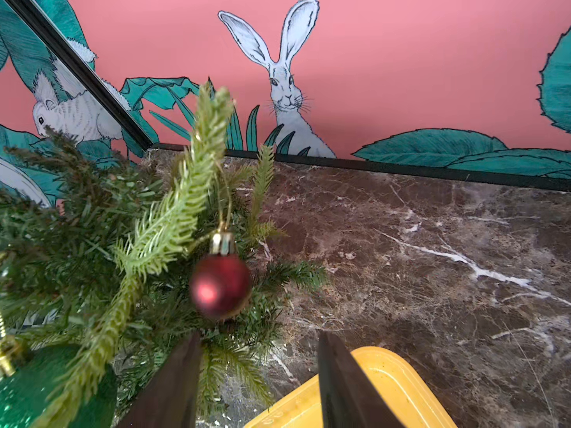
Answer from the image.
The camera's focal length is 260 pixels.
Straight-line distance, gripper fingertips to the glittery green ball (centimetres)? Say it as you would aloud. Ten centimetres
